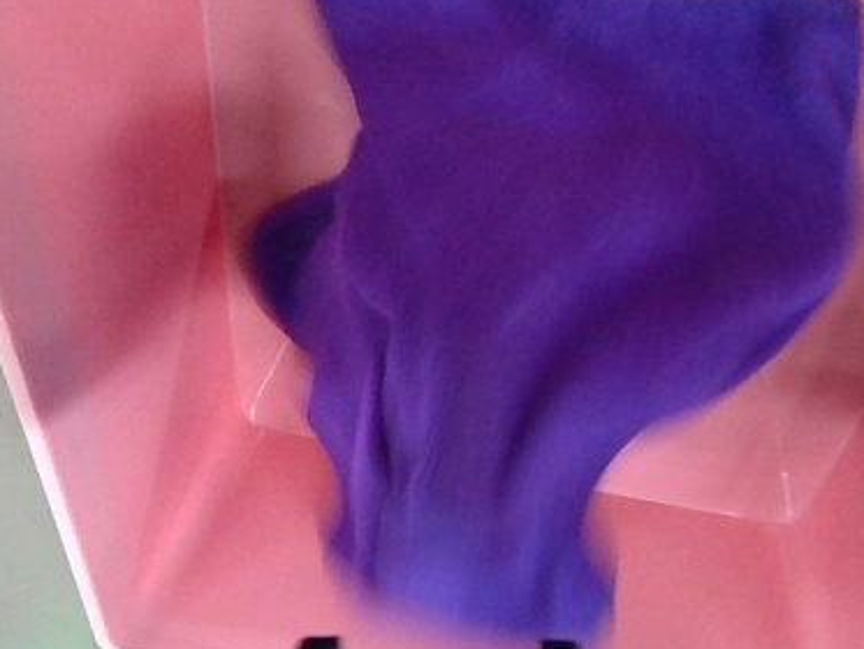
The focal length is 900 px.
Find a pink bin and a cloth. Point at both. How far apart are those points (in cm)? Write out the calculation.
Pink bin: at (835, 541), depth ≈ 30.6 cm
Cloth: at (587, 212), depth ≈ 21.4 cm
Difference in the image plane ≈ 13.4 cm
Depth difference = 30.6 − 21.4 = 9.2 cm
Total distance = √(difference in the image plane² + depth difference²) = √(13.4² + 9.2²) = 16.3 cm
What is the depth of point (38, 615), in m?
0.48
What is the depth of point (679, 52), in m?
0.22
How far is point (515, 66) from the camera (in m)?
0.22
